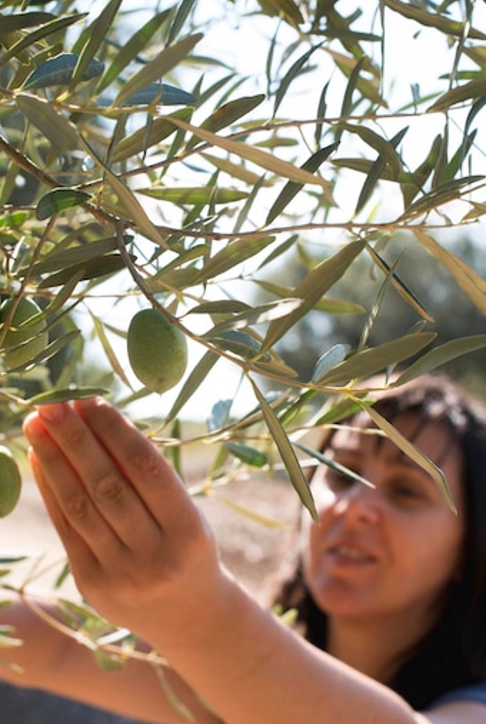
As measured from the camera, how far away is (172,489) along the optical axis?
542 mm

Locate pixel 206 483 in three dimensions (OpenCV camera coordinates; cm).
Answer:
(-2, 8, 64)

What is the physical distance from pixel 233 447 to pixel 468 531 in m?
1.05

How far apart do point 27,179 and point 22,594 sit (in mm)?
362

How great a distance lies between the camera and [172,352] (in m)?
0.37

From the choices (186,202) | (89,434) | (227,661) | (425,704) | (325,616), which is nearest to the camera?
(186,202)

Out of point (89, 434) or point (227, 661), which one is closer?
point (89, 434)

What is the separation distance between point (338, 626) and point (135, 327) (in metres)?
1.25

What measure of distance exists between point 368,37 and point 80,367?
295mm

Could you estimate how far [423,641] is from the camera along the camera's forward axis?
1.50 metres

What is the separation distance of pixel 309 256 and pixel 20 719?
4240mm

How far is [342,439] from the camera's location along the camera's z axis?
134 cm

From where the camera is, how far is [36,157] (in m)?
0.57

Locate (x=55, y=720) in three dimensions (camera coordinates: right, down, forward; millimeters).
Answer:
(-855, 1633, 4456)

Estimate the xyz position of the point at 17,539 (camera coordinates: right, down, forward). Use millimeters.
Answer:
(-1050, 826, 4561)

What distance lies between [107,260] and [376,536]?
1059mm

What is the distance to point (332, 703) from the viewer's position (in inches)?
29.8

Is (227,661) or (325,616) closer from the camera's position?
(227,661)

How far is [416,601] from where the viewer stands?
148cm

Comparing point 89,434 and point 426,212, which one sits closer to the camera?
point 426,212

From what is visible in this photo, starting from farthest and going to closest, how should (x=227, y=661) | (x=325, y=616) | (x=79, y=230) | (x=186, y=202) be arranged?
(x=325, y=616) → (x=227, y=661) → (x=186, y=202) → (x=79, y=230)

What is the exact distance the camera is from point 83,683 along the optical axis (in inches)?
53.2

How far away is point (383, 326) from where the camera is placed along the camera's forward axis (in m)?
12.5
